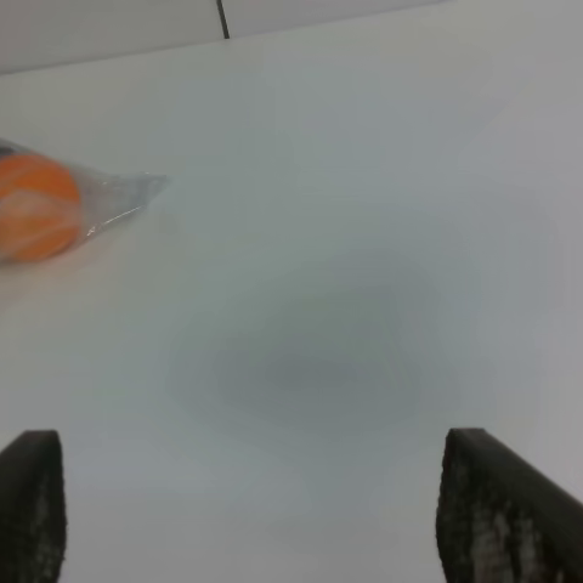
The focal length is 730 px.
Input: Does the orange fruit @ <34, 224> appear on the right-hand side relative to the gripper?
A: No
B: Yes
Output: A
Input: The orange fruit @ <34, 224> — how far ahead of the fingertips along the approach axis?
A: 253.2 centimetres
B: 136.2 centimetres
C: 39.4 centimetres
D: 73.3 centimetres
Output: C
